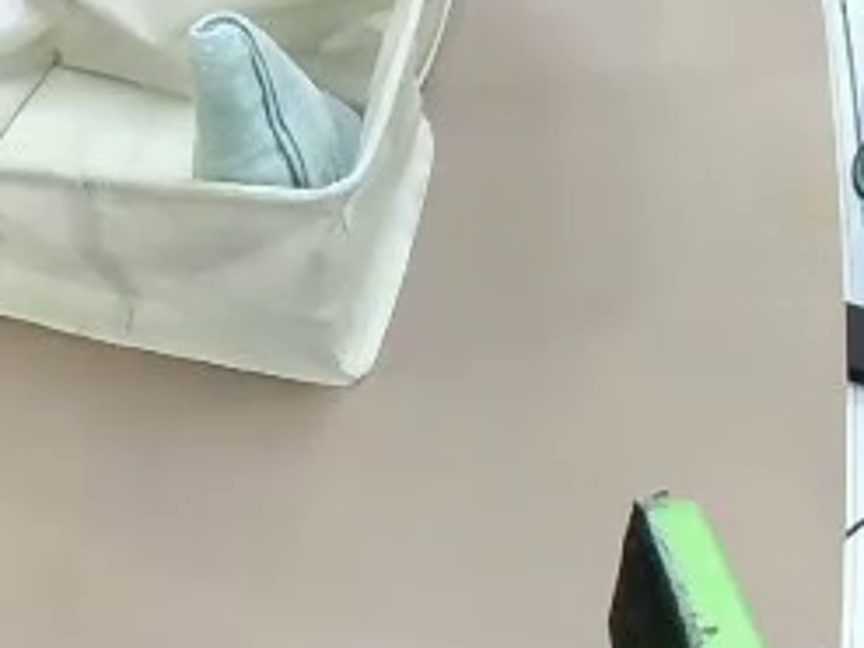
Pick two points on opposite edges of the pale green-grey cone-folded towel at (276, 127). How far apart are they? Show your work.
Actual span: about 6.7 cm
Endpoints: (276, 47), (276, 187)
Span in pixels = 187 - 47 = 140 px
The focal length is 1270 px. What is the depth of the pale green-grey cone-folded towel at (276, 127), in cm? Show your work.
Depth = focal length * actual span / span in pixels = 1270 * 6.7 / 140 = 60.8 cm
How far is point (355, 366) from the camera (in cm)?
66.6
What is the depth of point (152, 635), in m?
0.57
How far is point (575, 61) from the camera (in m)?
0.85
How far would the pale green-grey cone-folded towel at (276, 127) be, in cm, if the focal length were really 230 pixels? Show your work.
Depth = focal length * actual span / span in pixels = 230 * 6.7 / 140 = 11.0 cm
